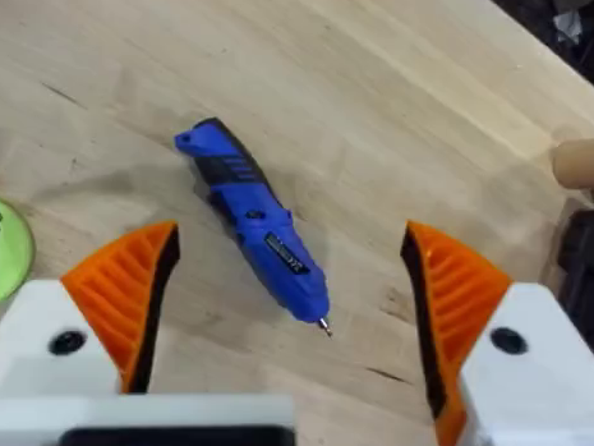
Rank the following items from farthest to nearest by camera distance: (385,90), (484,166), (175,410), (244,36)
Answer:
1. (484,166)
2. (385,90)
3. (244,36)
4. (175,410)

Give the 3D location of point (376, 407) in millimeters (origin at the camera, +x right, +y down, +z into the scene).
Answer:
(83, 195, 502)

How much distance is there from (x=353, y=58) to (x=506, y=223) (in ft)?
0.870

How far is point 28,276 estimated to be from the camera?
0.339 m

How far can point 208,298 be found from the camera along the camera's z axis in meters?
0.402

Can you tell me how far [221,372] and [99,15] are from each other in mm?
307

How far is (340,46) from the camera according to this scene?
1.367 feet

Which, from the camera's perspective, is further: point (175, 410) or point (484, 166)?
point (484, 166)

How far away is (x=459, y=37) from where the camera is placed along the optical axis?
470 mm

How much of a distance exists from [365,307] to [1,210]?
0.330 meters

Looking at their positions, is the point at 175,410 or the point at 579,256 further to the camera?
the point at 579,256

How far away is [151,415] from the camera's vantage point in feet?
0.338

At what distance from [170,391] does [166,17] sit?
0.307 metres

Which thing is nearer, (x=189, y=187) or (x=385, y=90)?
(x=189, y=187)

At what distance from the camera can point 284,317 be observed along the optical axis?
1.433ft

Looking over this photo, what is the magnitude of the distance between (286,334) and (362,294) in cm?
8.7

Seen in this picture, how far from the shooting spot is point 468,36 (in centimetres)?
47.4

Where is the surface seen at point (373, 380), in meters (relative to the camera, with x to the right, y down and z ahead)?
(0.080, 0.164, 0.494)

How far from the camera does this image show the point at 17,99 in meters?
0.318

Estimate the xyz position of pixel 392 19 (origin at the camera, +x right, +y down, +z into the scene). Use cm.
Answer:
(8.8, -18.9, 43.5)

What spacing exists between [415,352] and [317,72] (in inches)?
12.25

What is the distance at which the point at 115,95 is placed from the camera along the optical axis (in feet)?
1.130

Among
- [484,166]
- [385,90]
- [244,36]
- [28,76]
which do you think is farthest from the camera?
[484,166]
